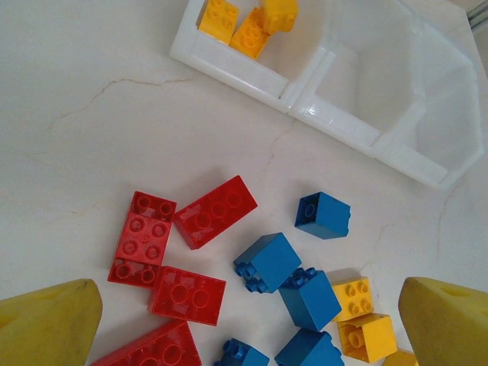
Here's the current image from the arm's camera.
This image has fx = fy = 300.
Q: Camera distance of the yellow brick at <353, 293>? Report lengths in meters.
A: 0.279 meters
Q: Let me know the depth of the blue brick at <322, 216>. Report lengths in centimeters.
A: 27.3 centimeters
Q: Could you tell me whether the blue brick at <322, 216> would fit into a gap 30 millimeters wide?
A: no
